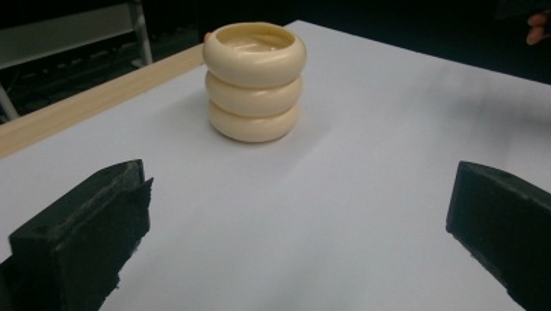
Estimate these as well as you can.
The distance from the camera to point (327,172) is 0.311 meters.
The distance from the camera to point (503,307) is 0.222 meters.
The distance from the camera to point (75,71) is 1.841 meters.
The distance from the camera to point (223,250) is 0.238 meters.
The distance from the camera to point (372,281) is 0.229 meters.
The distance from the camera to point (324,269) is 0.233 meters.
